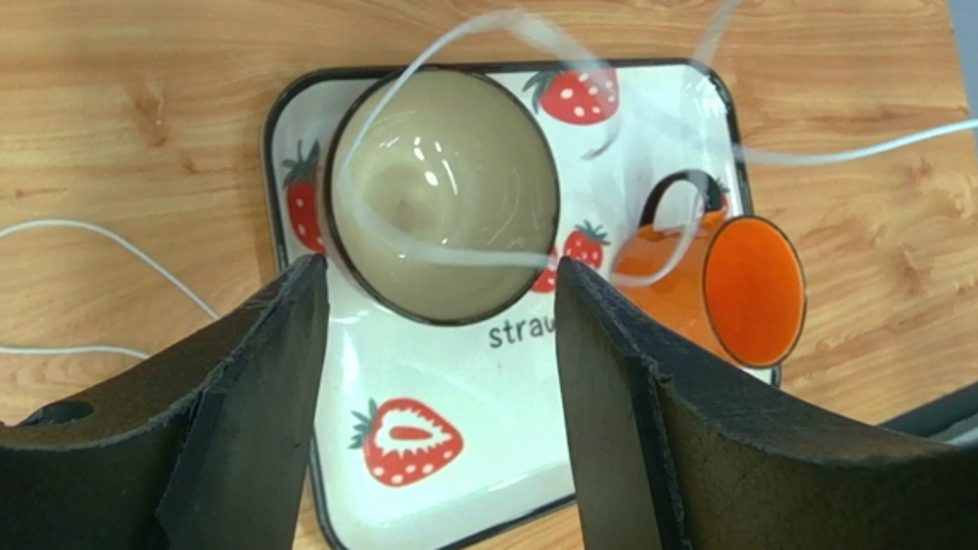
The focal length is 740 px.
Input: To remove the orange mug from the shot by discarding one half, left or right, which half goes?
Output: Right.
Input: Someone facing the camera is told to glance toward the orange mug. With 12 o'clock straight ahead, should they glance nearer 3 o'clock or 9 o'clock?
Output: 9 o'clock.
